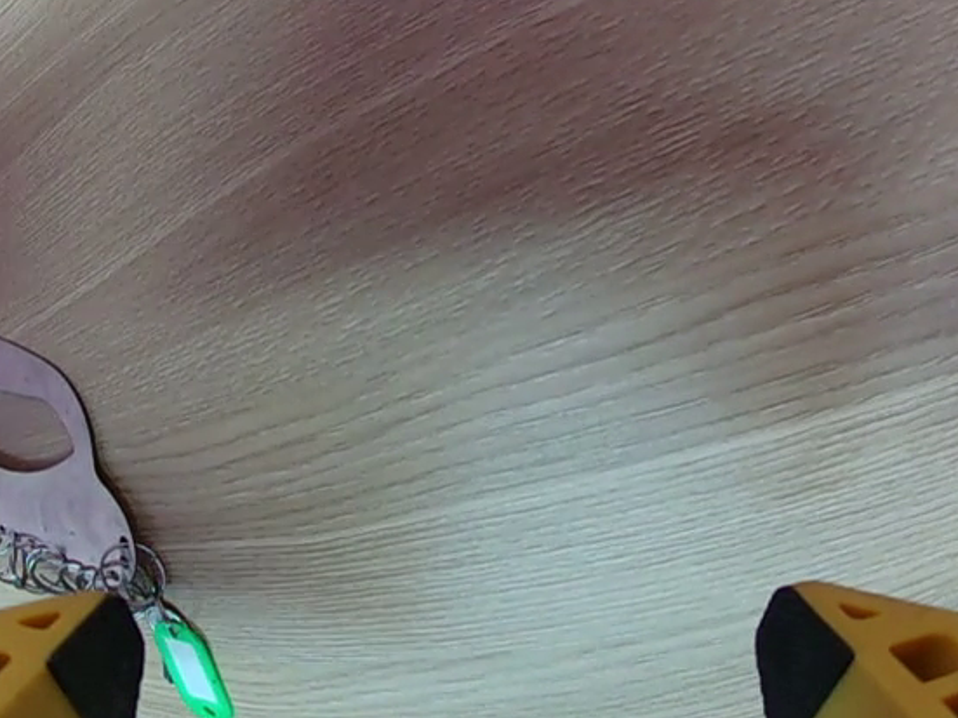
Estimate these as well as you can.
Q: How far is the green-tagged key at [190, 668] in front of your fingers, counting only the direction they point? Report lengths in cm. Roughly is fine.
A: 7 cm
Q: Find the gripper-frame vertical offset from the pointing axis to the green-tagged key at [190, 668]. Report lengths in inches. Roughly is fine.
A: down 5 in
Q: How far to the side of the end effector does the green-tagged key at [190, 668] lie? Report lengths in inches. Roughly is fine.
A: left 4 in
